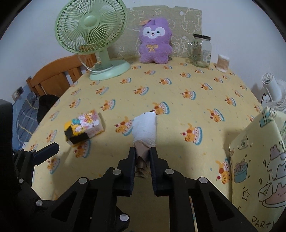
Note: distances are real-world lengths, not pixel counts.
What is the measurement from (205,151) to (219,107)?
0.416ft

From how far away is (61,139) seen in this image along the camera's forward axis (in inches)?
7.50

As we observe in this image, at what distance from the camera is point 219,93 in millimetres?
239

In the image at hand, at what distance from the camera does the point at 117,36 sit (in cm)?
25.6

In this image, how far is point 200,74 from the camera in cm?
31.4

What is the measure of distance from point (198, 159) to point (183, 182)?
0.305 feet

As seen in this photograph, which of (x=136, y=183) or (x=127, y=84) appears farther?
(x=127, y=84)

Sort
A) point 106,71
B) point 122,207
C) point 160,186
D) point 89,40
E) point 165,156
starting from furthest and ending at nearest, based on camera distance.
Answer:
point 106,71
point 89,40
point 165,156
point 122,207
point 160,186

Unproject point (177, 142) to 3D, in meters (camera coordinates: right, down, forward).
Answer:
(0.055, 0.030, 0.163)

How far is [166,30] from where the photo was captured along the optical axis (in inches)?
12.46

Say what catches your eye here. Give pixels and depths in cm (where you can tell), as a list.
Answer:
- beige folded cloth [142, 151]: 11.6 cm
- white plastic bag [145, 128]: 15.0 cm
- yellow cake-print tablecloth [178, 100]: 23.1 cm
- yellow printed fabric bag [259, 160]

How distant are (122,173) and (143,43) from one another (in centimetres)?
46.2

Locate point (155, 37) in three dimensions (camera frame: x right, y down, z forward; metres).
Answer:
(0.052, -0.329, 0.331)

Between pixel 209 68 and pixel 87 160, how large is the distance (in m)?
0.515

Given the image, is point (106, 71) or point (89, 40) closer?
point (89, 40)

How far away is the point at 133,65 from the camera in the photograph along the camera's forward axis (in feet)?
1.342

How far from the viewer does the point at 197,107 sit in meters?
0.209

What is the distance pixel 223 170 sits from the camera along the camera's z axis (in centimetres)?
11.9
